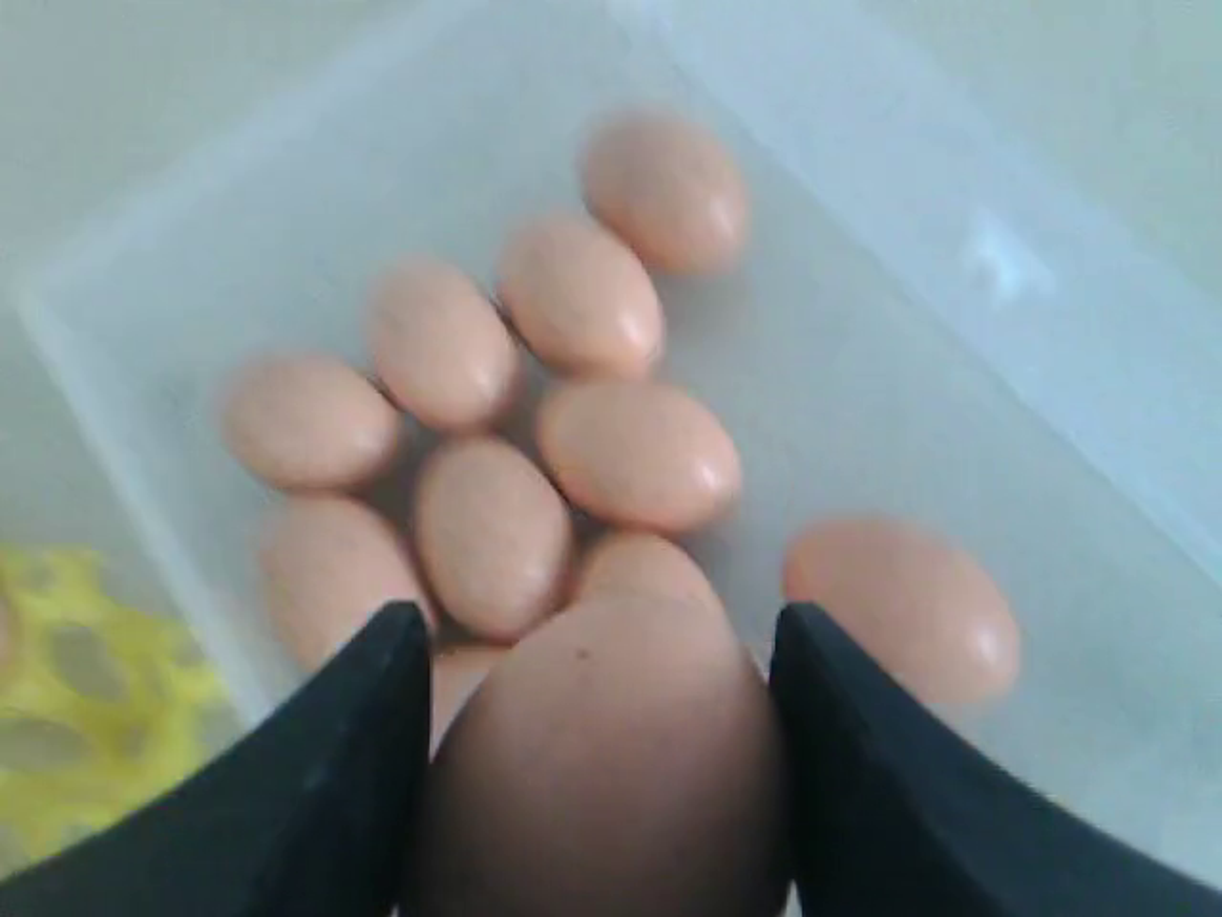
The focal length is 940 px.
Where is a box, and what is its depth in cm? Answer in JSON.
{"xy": [917, 289], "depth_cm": 31.5}
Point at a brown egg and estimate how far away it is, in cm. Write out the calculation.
Position in the image: (602, 765)
Opposite edges: (436, 756), (783, 756)
Size in the image = 783 - 436 = 347 px
True size ~ 3.9 cm
Distance = focal length * true size / size in the image = 940 * 3.9 / 347 = 10.6 cm
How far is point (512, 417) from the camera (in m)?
0.283
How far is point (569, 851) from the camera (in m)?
0.095
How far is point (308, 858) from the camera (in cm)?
7.3
